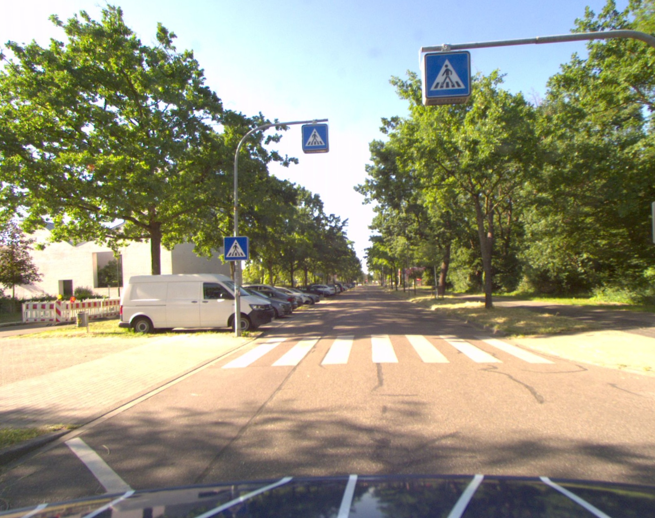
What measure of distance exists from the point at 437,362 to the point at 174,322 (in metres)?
9.26

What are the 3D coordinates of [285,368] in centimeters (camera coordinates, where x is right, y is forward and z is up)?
(-82, 758, -226)

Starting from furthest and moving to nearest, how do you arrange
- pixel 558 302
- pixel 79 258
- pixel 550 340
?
pixel 79 258
pixel 558 302
pixel 550 340

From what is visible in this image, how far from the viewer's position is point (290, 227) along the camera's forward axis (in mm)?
50259

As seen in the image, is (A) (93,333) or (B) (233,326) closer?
(B) (233,326)

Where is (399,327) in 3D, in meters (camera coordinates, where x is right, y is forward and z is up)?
(2.79, 13.77, -2.59)

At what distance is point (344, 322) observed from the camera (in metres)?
15.7

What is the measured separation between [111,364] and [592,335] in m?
12.6

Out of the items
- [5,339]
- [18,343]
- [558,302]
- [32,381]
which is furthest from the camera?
[558,302]

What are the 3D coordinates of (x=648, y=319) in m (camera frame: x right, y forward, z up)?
(11.14, 11.90, -2.07)

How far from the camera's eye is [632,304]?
55.1ft

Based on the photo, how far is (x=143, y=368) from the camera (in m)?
8.36

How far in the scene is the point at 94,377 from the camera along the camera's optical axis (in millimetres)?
7621

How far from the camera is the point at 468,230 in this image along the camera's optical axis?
127 feet

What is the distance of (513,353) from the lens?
848 centimetres

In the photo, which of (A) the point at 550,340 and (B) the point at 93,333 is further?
(B) the point at 93,333

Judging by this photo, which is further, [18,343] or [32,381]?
[18,343]

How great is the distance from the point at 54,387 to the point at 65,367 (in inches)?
79.1

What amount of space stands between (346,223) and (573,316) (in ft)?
163

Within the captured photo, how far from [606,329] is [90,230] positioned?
2283 centimetres

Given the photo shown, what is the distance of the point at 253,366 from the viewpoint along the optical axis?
8.04m

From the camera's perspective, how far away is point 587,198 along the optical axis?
686 inches

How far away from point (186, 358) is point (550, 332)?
10.2 m
